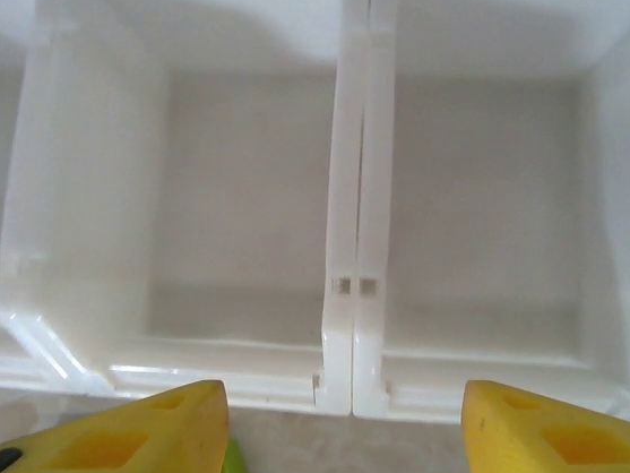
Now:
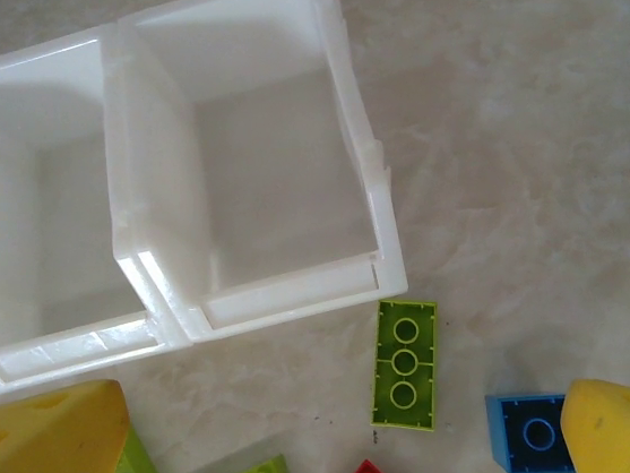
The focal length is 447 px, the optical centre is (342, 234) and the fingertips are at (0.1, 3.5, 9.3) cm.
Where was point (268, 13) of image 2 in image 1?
[581, 8]
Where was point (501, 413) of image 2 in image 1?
out of view
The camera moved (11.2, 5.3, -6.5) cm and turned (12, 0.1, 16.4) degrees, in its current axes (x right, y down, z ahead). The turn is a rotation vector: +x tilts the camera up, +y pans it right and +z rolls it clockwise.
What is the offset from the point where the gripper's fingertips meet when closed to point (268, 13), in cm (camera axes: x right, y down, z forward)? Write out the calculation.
Match in image 1: (581, 8)
Lens distortion: small
Corrected for the turn = (581, 8) rotated by (-12, -0.1, -16.4) degrees = (504, 64)
Parallax in x = 504 − 268 = 236 px
Pixels from centre = 504 − 342 = 162 px
Depth = (focal length × move right − pixels from centre × move ahead) / parallax = (447 × 11.2 − 162 × (-6.5)) / 236 = (5006.4 − (-1053)) / 236 = 6059.4 / 236 = 25.7 cm
Right of the camera ≈ -4.3 cm
Down from the camera ≈ -12.9 cm
Offset = (right, down, depth) − fingertips = (-4.3, -12.9, 25.7) − (0.1, 3.5, 9.3) = (-4.4, -16.4, 16.4) cm
Between the fingers? no
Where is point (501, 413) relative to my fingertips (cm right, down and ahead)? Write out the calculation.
Match in image 1: out of view, so can't triangulate
Depth ≈ 20.0 cm
Right of the camera = (x − centre x) × depth / focal length = (501 − 342) × 20.0 / 447 = 7.1 cm
Down from the camera = (y − centre y) × depth / focal length = (413 − 234) × 20.0 / 447 = 8.0 cm
Offset = (right, down, depth) − fingertips = (7.1, 8.0, 20.0) − (0.1, 3.5, 9.3) = (7.0, 4.5, 10.7) cm
Between the fingers? no
